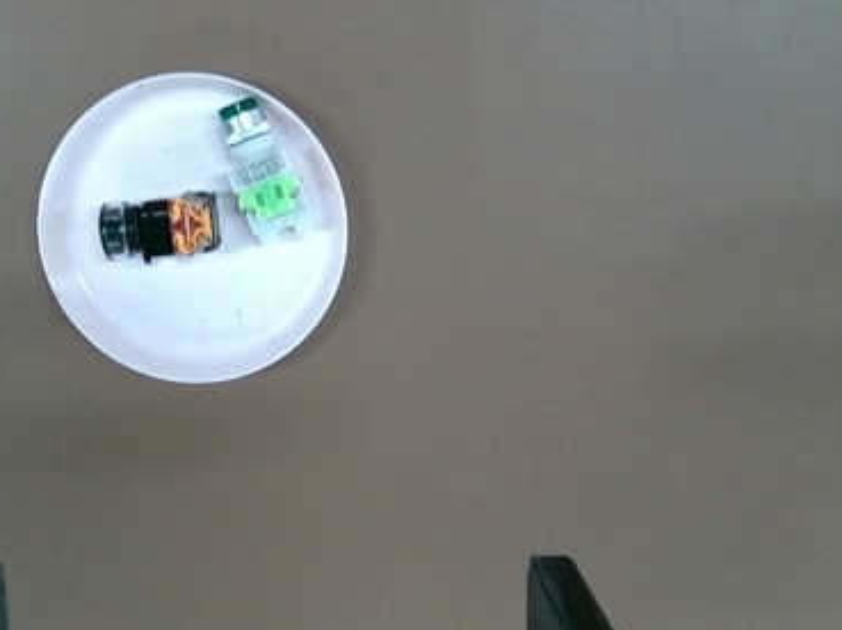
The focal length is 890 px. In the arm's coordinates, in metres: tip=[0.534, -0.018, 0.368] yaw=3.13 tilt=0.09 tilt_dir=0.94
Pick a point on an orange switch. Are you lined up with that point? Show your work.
Orange switch: pixel (160, 227)
Spot straight below the gripper: (344, 251)
Error right in the image ≈ -0.105 m
Error up in the image ≈ 0.018 m
Image right, in the arm's axes = (cos(yaw), sin(yaw)) = (cos(3.13), sin(3.13)) = (-1.000, 0.012)
Image up, in the arm's axes = (-sin(yaw), cos(yaw)) = (-0.012, -1.000)
Move = error right × image right + error up × image up = -0.105 × (-1.000, 0.012) + 0.018 × (-0.012, -1.000) = (0.105, -0.019) m
Goal = tip + move = (0.534, -0.018) + (0.105, -0.019) = (0.639, -0.037) m
Distance to move = √(0.105² + (-0.019)²) = 0.107 m
Lined up (within 0.02 m)? 0.107 ≥ 0.02, so no
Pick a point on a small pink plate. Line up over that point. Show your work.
Small pink plate: pixel (190, 334)
Spot straight below the gripper: (344, 251)
Error right in the image ≈ -0.096 m
Error up in the image ≈ -0.052 m
Image right, in the arm's axes = (cos(yaw), sin(yaw)) = (cos(3.13), sin(3.13)) = (-1.000, 0.012)
Image up, in the arm's axes = (-sin(yaw), cos(yaw)) = (-0.012, -1.000)
Move = error right × image right + error up × image up = -0.096 × (-1.000, 0.012) + (-0.052) × (-0.012, -1.000) = (0.097, 0.051) m
Goal = tip + move = (0.534, -0.018) + (0.097, 0.051) = (0.631, 0.033) m
Distance to move = √(0.097² + 0.051²) = 0.110 m
Already lined up (within 0.02 m)? 0.110 ≥ 0.02, so no
